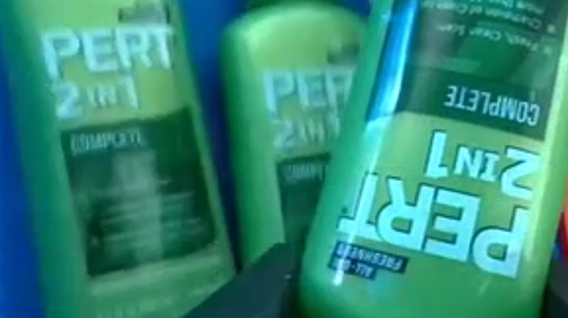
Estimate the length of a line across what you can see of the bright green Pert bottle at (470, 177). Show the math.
Physical span ≈ 3.4 cm
Opposite edges: (336, 146), (563, 199)
Span in the image = sqrt((563 - 336)^2 + (199 - 146)^2) = 233 px
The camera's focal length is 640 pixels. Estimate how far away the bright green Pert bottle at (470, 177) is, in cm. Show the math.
Depth = focal length * physical span / span in the image = 640 * 3.4 / 233 = 9.3 cm
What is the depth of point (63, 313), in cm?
11.8
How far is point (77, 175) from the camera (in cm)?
11.8
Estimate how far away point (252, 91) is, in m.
0.133
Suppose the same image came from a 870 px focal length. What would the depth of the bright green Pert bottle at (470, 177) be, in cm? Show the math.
Depth = focal length * physical span / span in the image = 870 * 3.4 / 233 = 12.7 cm
